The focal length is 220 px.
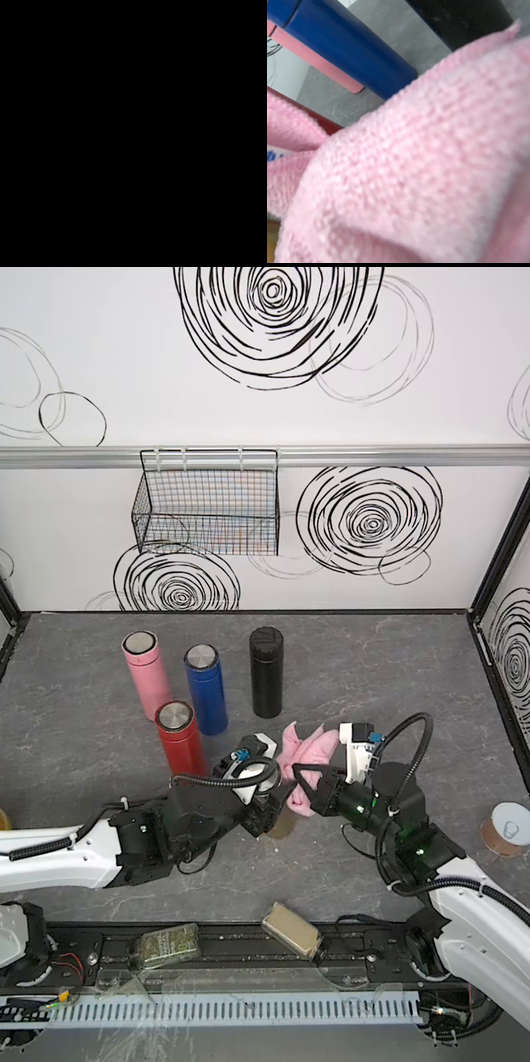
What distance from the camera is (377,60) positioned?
0.930 ft

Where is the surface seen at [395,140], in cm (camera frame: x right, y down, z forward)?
(-0.1, 0.2, 5.1)

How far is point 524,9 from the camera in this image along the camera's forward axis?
0.267m

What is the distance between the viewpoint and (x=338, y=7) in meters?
0.238

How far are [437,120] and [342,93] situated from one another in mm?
457

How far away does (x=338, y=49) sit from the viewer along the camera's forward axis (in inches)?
9.92

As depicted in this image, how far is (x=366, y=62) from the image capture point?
0.277 meters

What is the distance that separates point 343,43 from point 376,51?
0.046m

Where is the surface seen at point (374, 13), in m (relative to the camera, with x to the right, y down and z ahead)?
(-0.059, -0.263, 0.514)

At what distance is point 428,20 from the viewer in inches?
9.33

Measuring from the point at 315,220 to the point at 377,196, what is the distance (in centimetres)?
1.6

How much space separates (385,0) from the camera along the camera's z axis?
499 millimetres

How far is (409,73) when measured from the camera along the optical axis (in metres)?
0.324

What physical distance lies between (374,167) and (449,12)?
214 millimetres

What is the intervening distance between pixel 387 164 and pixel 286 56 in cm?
83.5

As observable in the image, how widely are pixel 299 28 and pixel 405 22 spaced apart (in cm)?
24.0

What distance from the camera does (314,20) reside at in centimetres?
22.2

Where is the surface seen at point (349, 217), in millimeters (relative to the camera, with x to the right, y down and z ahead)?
(-11, 18, 49)
